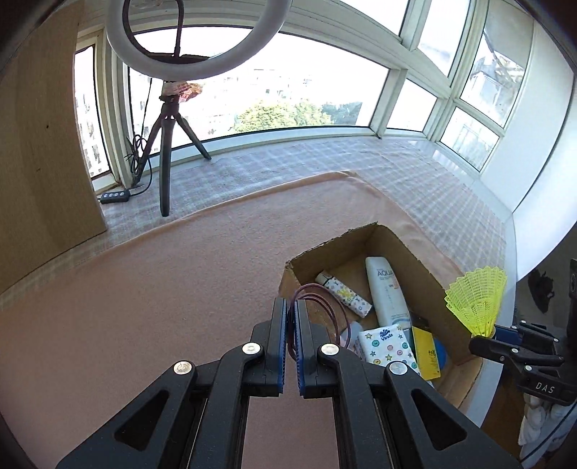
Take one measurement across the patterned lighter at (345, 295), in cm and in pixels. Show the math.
True size ≈ 8.2 cm
Opposite edges: (317, 274), (368, 313)
Size in pixels = √((368 − 317)² + (313 − 274)²) = 64 px
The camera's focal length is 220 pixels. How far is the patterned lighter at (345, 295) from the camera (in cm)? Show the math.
Depth = focal length × true size ÷ size in pixels = 220 × 8.2 ÷ 64 = 28.2 cm
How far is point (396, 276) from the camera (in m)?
0.294
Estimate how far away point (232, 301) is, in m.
0.255
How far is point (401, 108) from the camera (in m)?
0.830
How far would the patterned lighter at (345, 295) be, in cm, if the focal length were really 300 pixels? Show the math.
Depth = focal length × true size ÷ size in pixels = 300 × 8.2 ÷ 64 = 38.4 cm
